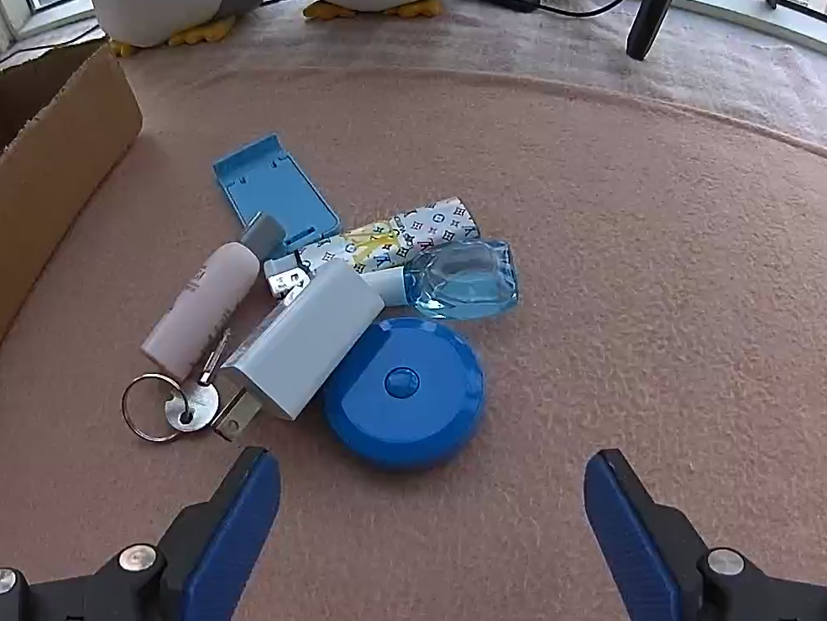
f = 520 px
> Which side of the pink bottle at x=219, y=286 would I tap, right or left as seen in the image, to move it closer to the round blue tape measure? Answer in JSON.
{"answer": "left"}
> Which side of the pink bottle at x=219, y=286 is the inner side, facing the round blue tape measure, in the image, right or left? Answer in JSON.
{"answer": "right"}
